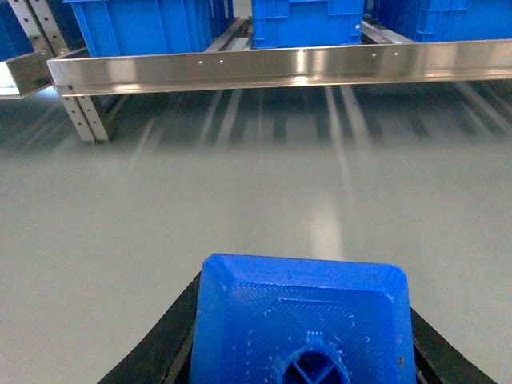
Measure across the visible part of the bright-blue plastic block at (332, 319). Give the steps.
Physical span ≈ 4.4 cm
Edge pixels: (197, 319), (410, 319)
Apparent span = 410 − 197 = 213 px
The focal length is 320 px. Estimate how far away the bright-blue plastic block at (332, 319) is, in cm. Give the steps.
Depth = focal length × physical span ÷ apparent span = 320 × 4.4 ÷ 213 = 6.6 cm
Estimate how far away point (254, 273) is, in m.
0.07
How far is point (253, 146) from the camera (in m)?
1.21
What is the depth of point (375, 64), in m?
0.89
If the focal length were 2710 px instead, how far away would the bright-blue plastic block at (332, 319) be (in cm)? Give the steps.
Depth = focal length × physical span ÷ apparent span = 2710 × 4.4 ÷ 213 = 56.0 cm
